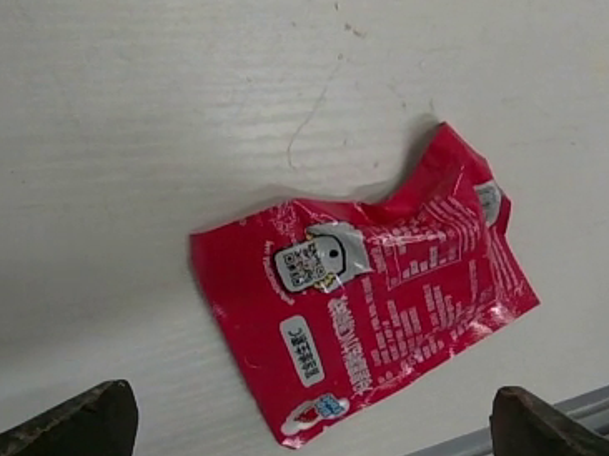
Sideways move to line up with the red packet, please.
8 mm to the right
